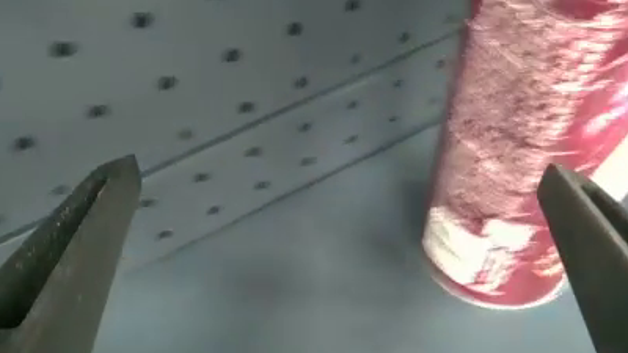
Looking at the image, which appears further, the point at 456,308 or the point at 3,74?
the point at 456,308

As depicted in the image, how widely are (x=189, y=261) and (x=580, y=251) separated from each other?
6.70 inches

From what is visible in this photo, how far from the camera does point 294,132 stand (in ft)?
0.737

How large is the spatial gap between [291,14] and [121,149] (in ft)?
0.248

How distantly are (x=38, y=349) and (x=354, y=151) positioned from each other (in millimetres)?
194

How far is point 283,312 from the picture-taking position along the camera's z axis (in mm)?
217

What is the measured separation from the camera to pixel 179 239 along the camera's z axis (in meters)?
0.228

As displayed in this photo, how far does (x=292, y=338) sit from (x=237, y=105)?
9.6 cm

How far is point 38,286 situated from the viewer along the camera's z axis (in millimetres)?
84

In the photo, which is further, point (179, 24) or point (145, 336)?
point (145, 336)

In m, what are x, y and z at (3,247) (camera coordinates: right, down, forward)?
(-0.110, 0.025, 0.180)

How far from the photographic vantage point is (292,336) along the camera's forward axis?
21.1 centimetres

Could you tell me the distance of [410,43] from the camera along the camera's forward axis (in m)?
0.227

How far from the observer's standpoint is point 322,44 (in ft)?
0.658

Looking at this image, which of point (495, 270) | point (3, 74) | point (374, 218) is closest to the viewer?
point (3, 74)

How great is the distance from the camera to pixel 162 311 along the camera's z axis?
219 millimetres

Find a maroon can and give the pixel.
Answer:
(565, 107)

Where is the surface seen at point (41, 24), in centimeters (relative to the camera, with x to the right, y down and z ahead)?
(-7.3, -4.1, 13.9)
